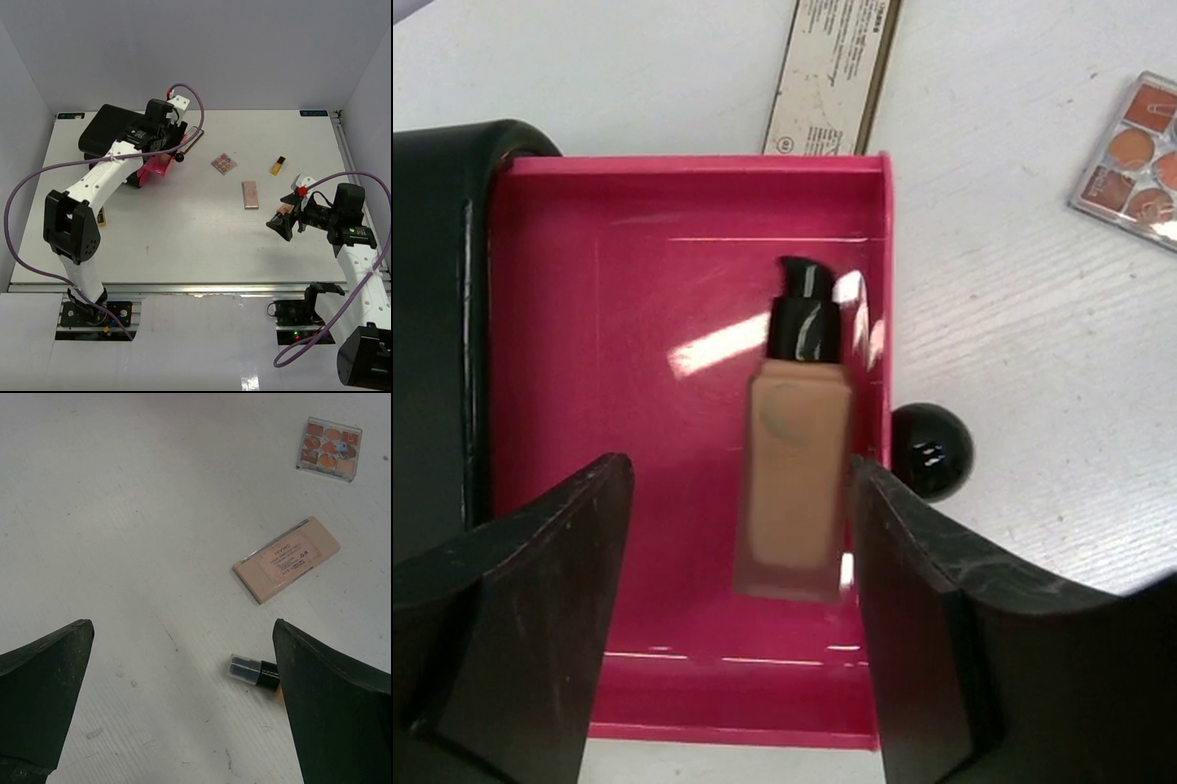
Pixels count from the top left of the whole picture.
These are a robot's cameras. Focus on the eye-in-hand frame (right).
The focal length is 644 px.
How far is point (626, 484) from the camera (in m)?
0.149
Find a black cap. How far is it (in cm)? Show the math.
Pixel: (806, 329)
Endpoints: (772, 306), (839, 313)
Size in pixels = √((839 - 772)² + (313 - 306)²) = 67 px
Physical size ≈ 2.0 cm
Depth = focal length · physical size / size in pixels = 644 · 2.0 / 67 = 19.2 cm
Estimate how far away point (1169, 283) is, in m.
0.297
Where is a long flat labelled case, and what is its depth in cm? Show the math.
Pixel: (833, 74)
Endpoints: (782, 64), (879, 87)
Size in pixels = √((879 - 782)² + (87 - 64)²) = 100 px
Physical size ≈ 5.1 cm
Depth = focal length · physical size / size in pixels = 644 · 5.1 / 100 = 32.8 cm
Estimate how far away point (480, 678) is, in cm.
7.4
